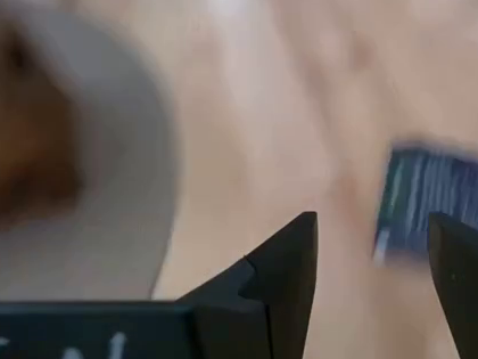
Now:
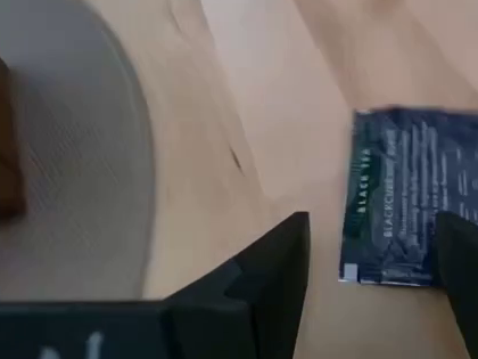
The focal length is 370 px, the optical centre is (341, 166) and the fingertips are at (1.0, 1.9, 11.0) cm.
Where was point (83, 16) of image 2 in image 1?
[123, 52]
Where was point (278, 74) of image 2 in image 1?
[276, 108]
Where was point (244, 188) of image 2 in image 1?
[252, 188]
